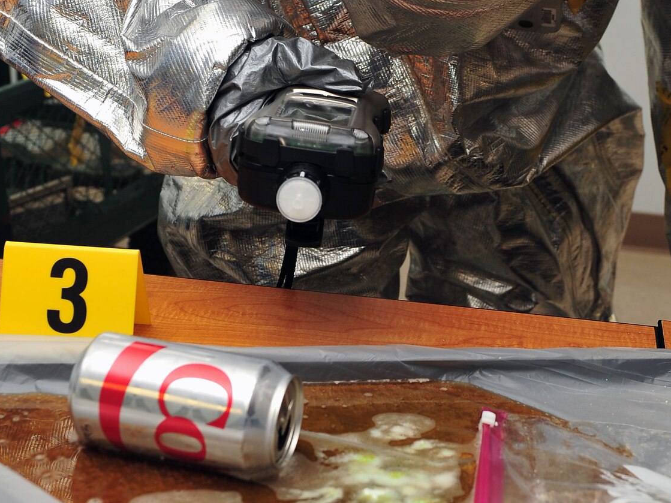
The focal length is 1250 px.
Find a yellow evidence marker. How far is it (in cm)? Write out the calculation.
Position in the image: (71, 291)
Edges: (2, 288), (147, 293)
Apparent span = √((147 - 2)² + (293 - 288)²) = 145 px
Actual span ≈ 9.4 cm
Distance from the camera = focal length × actual span / apparent span = 1250 × 9.4 / 145 = 81.0 cm
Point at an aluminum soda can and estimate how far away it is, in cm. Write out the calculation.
Position in the image: (185, 403)
Edges: (70, 382), (298, 425)
Apparent span = √((298 - 70)² + (425 - 382)²) = 232 px
Actual span ≈ 11.7 cm
Distance from the camera = focal length × actual span / apparent span = 1250 × 11.7 / 232 = 63.0 cm
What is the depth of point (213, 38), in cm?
78.6
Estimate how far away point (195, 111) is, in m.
0.784
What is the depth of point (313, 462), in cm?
67.2
